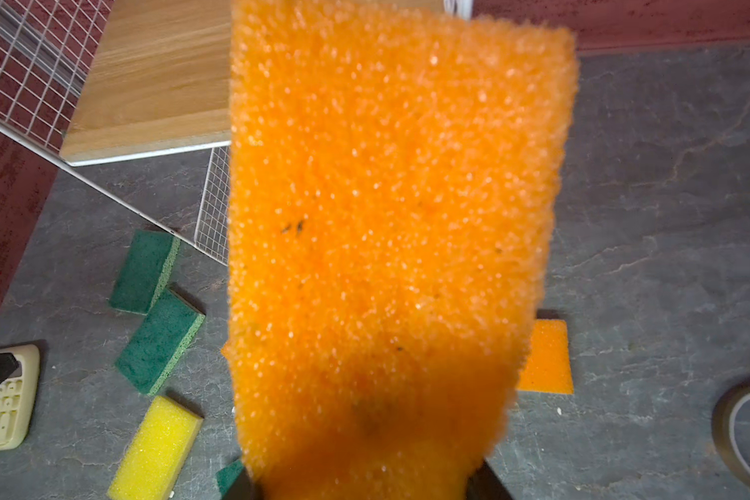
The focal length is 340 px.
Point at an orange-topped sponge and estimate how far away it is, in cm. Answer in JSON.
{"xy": [401, 115], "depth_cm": 6.1}
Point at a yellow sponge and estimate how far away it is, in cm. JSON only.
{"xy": [157, 452], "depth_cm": 40.5}
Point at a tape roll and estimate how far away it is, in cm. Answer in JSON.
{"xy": [722, 420], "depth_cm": 30.9}
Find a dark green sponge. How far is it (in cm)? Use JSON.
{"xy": [154, 247], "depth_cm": 50.1}
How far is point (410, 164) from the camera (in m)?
0.063
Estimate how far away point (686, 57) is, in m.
0.430
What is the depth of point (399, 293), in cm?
6.8
